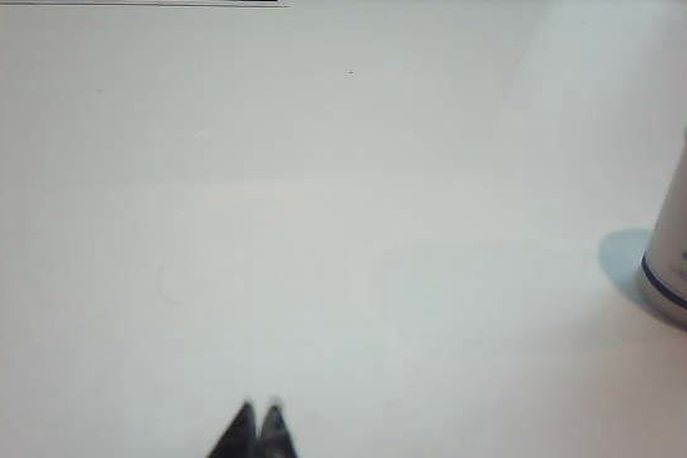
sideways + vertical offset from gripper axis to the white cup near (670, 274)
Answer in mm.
right 180 mm, down 85 mm
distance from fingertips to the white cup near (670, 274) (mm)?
255 mm
